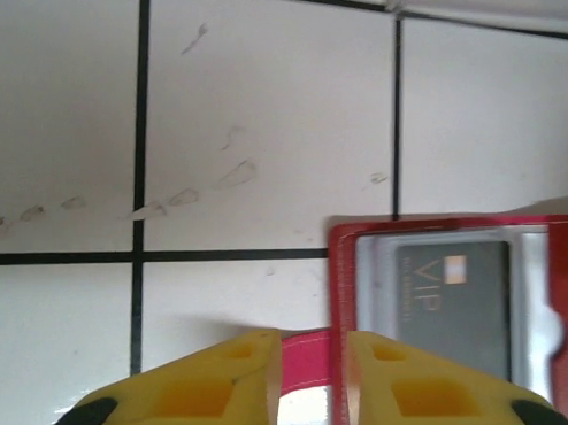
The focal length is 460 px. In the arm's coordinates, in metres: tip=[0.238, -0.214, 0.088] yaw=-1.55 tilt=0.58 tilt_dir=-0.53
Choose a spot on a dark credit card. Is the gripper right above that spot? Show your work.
Dark credit card: at (447, 300)
Where the gripper would land: (242, 283)
Gap right in the image ≈ 0.081 m
Gap up in the image ≈ -0.010 m
Image right, in the arm's axes = (cos(yaw), sin(yaw)) = (cos(-1.55), sin(-1.55)) = (0.021, -1.000)
Image up, in the arm's axes = (-sin(yaw), cos(yaw)) = (1.000, 0.021)
Move = gap right × image right + gap up × image up = 0.081 × (0.021, -1.000) + (-0.010) × (1.000, 0.021) = (-0.008, -0.081) m
Target = tip + move = (0.238, -0.214) + (-0.008, -0.081) = (0.230, -0.295) m
Length of the move = √((-0.008)² + (-0.081)²) = 0.081 m
Lined up (within 0.02 m)? 0.081 ≥ 0.02, so no
